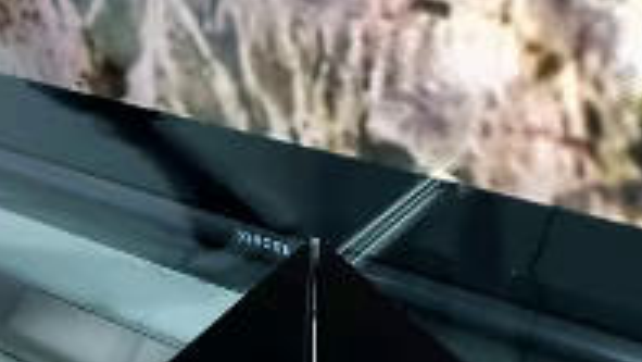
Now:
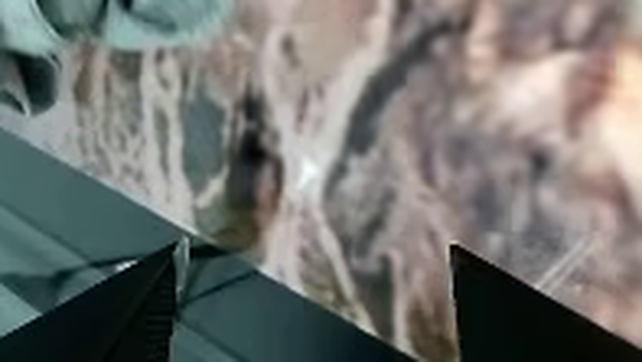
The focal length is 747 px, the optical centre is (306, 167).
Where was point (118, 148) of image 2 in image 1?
out of view
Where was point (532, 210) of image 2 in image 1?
out of view
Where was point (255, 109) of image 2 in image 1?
out of view
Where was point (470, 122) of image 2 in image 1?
out of view
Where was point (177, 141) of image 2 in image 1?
out of view
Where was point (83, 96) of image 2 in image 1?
out of view
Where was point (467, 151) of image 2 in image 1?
out of view
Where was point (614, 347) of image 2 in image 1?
on the gripper
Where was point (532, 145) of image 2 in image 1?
out of view
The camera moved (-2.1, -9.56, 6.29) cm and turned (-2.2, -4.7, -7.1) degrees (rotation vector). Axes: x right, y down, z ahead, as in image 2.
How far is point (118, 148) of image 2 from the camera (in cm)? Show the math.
In image 1: out of view, so can't triangulate
Depth ≈ 27.8 cm
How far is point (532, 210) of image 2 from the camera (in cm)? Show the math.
In image 1: out of view, so can't triangulate
Depth ≈ 18.7 cm
